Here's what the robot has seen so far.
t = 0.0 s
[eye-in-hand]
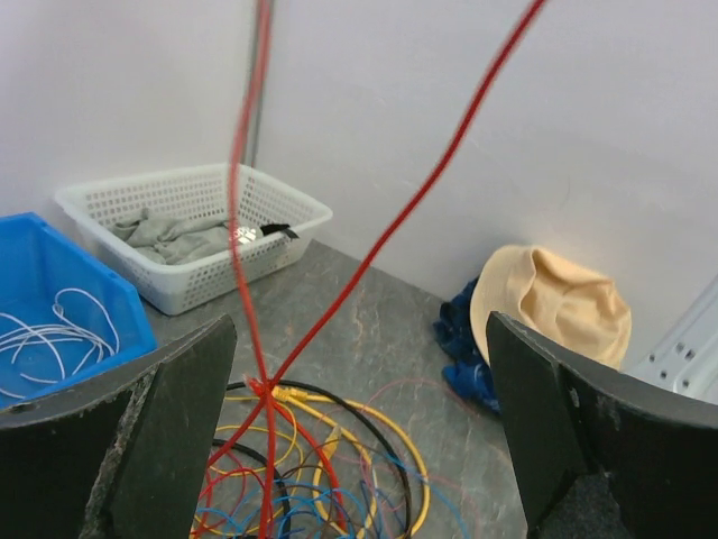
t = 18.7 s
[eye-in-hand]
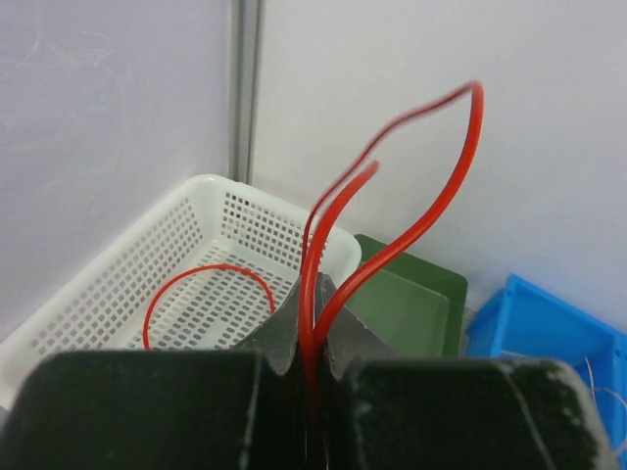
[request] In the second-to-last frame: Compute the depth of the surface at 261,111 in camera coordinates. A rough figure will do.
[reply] 890 mm
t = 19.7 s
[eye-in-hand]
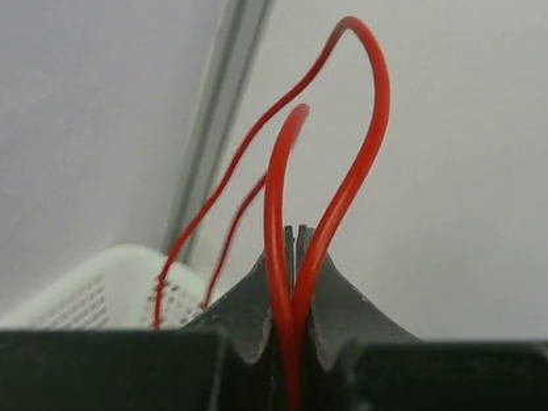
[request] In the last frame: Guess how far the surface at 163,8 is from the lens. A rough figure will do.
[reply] 372 mm
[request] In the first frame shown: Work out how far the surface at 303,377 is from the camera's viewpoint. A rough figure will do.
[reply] 559 mm
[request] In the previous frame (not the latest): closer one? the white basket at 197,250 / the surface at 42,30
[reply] the surface at 42,30
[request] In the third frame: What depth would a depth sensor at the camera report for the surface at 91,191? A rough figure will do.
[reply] 434 mm
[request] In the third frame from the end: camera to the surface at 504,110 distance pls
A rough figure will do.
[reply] 693 mm
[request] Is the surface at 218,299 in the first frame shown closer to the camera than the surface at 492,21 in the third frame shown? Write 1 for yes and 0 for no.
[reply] 0
